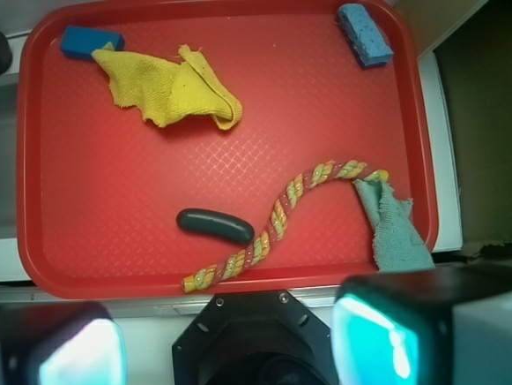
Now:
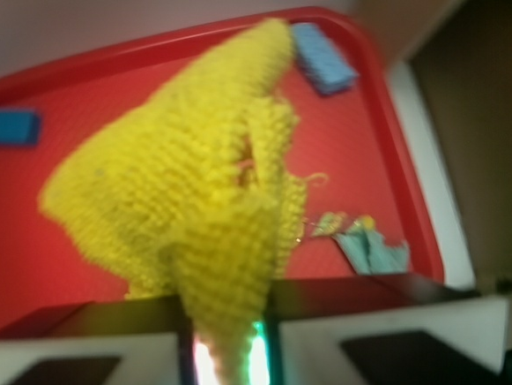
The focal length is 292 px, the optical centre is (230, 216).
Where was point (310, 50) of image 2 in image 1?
[360, 28]
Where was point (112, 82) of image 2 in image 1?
[190, 23]
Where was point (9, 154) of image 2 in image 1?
[91, 67]
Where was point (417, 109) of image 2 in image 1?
[438, 95]
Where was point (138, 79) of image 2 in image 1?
[213, 24]
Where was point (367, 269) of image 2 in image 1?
[376, 212]
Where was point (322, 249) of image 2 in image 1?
[342, 190]
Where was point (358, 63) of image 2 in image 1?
[396, 46]
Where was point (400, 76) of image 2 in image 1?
[429, 65]
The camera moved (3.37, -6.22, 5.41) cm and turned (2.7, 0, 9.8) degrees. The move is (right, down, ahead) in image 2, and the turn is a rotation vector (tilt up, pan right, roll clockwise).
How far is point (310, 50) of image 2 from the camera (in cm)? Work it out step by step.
Match in image 1: (360, 28)
Lens distortion: too large to triangulate
Estimated depth ≈ 26.3 cm
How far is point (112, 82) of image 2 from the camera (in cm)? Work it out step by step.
Match in image 1: (190, 23)
Lens distortion: too large to triangulate
Estimated depth ≈ 27.2 cm
